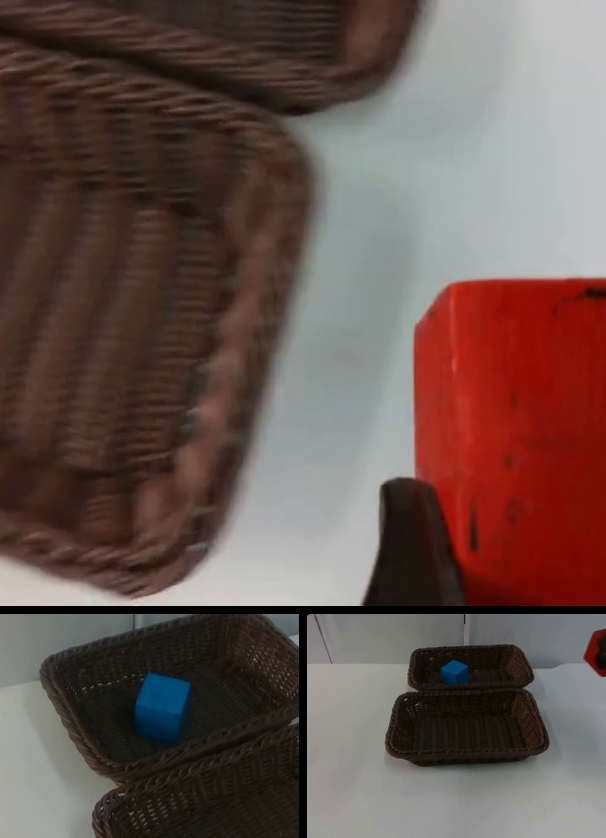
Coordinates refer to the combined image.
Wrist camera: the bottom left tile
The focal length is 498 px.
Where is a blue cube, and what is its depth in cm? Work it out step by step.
Position in the image: (161, 706)
Edges: (153, 739), (168, 676)
Size in pixels = √((168 - 153)² + (739 - 676)²) = 65 px
Physical size ≈ 7.1 cm
Distance = focal length × physical size / size in pixels = 498 × 7.1 / 65 = 54.4 cm
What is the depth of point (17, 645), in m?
0.59
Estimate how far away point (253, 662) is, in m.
0.63
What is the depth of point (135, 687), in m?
0.62
